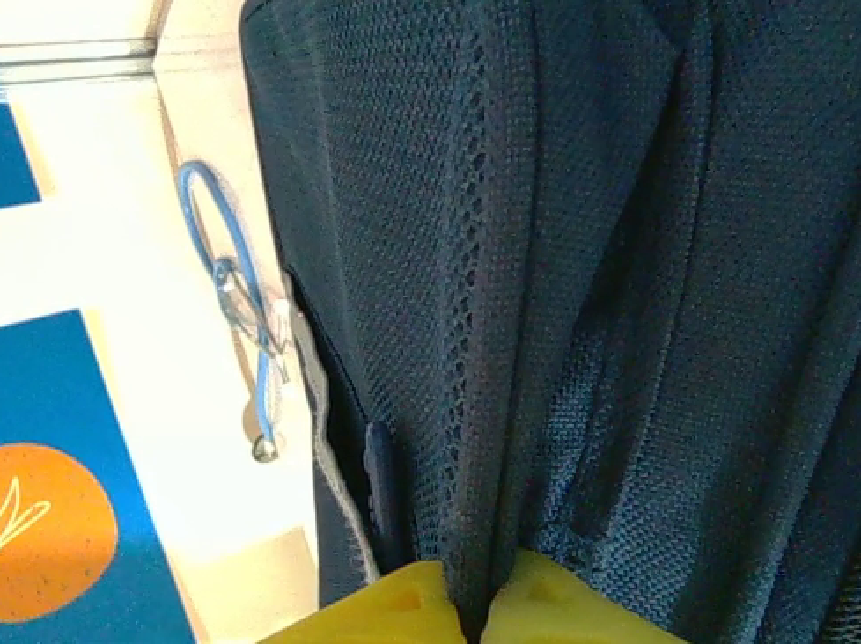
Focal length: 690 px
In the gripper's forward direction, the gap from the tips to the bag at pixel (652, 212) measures 27 mm.
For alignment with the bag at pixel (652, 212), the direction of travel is right.
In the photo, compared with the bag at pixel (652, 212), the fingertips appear lower.
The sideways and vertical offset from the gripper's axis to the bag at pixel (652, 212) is 25 mm right and 46 mm up.
